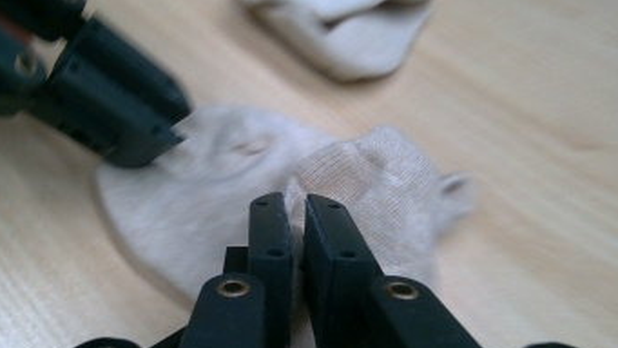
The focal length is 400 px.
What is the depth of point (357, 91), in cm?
17.1
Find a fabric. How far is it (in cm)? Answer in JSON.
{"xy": [251, 154], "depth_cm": 12.3}
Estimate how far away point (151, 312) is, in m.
0.114
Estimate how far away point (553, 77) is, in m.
0.191
